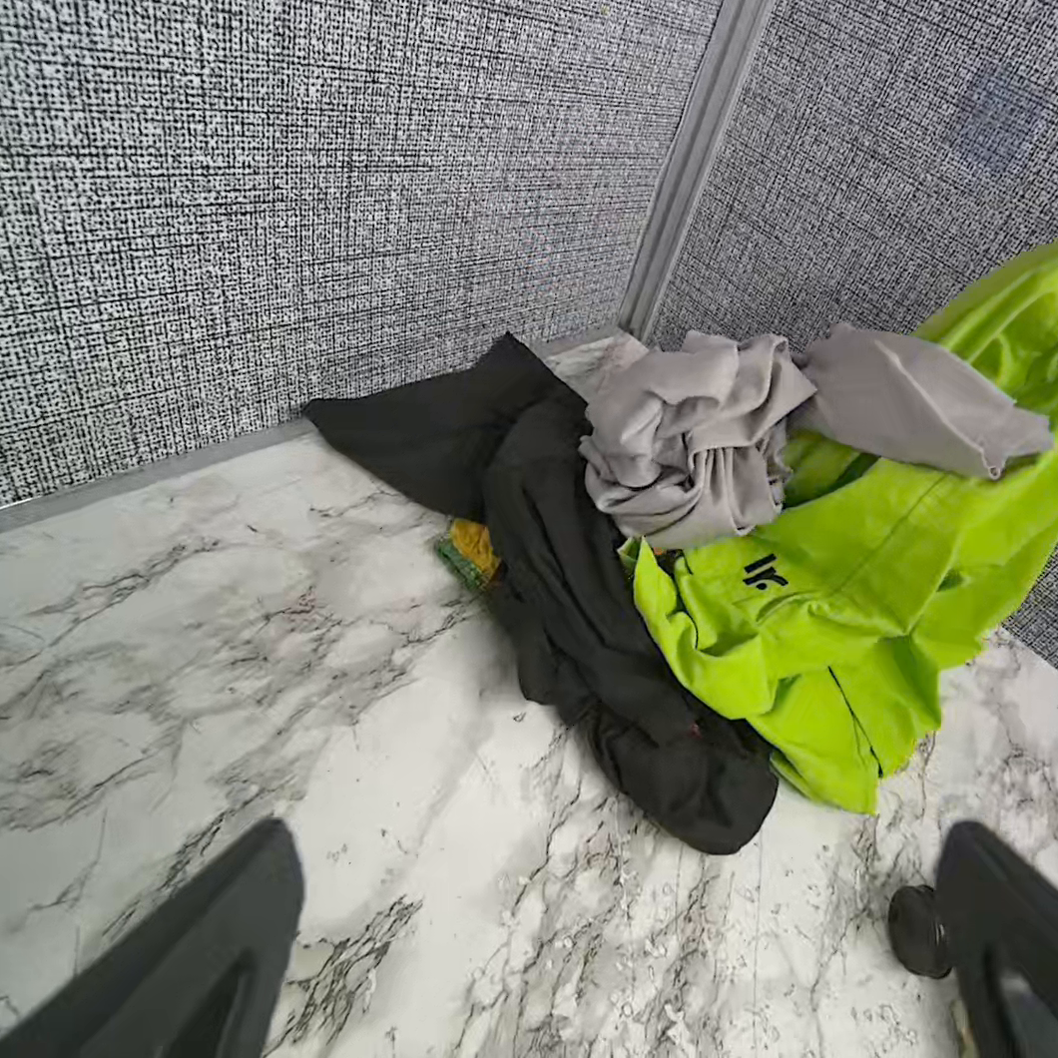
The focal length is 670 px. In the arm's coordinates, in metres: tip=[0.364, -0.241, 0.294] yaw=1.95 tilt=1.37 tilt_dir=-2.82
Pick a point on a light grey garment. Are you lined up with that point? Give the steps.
Light grey garment: at (686, 473)
Where the gripper would land, going straight down: below the image
Error right in the image ≈ 0.105 m
Error up in the image ≈ 0.307 m
Image right, in the arm's axes = (cos(yaw), sin(yaw)) = (cos(1.95), sin(1.95)) = (-0.370, 0.929)
Image up, in the arm's axes = (-sin(yaw), cos(yaw)) = (-0.929, -0.370)
Move = error right × image right + error up × image up = 0.105 × (-0.370, 0.929) + 0.307 × (-0.929, -0.370) = (-0.324, -0.016) m
New position = tip + move = (0.364, -0.241) + (-0.324, -0.016) = (0.040, -0.257) m
Distance to move = √((-0.324)² + (-0.016)²) = 0.324 m
Lined up (within 0.02 m)? 0.324 ≥ 0.02, so no
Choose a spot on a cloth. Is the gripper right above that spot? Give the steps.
Cloth: at (812, 619)
Where the gripper would land, going straight down: below the image
Error right in the image ≈ 0.198 m
Error up in the image ≈ 0.240 m
Image right, in the arm's axes = (cos(yaw), sin(yaw)) = (cos(1.95), sin(1.95)) = (-0.370, 0.929)
Image up, in the arm's axes = (-sin(yaw), cos(yaw)) = (-0.929, -0.370)
Move = error right × image right + error up × image up = 0.198 × (-0.370, 0.929) + 0.240 × (-0.929, -0.370) = (-0.296, 0.095) m
New position = tip + move = (0.364, -0.241) + (-0.296, 0.095) = (0.068, -0.146) m
Distance to move = √((-0.296)² + 0.095²) = 0.311 m
Lined up (within 0.02 m)? 0.311 ≥ 0.02, so no
